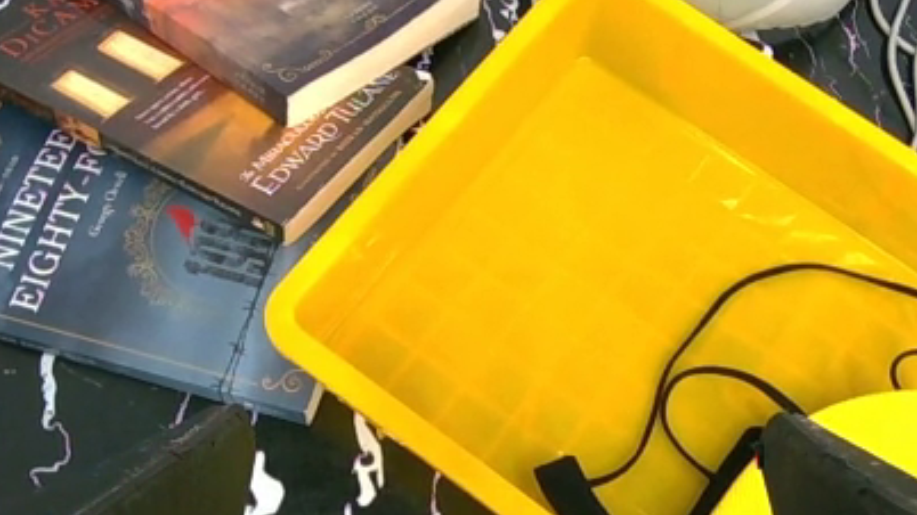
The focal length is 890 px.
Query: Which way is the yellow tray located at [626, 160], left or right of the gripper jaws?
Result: right
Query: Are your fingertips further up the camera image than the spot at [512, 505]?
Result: yes
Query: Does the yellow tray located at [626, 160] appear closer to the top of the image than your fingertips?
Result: yes
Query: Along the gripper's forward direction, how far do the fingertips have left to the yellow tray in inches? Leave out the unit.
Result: 10.9
